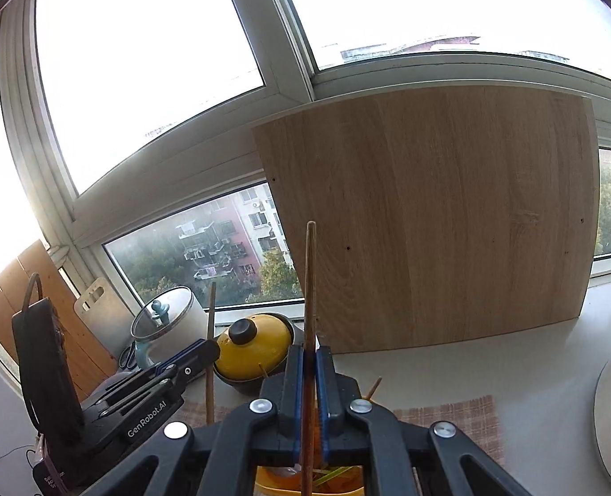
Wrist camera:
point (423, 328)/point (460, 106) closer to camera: point (460, 106)
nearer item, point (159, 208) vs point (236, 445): point (236, 445)
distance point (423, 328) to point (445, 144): 11.7 inches
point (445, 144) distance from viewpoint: 12.1 inches
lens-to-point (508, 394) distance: 11.4 inches
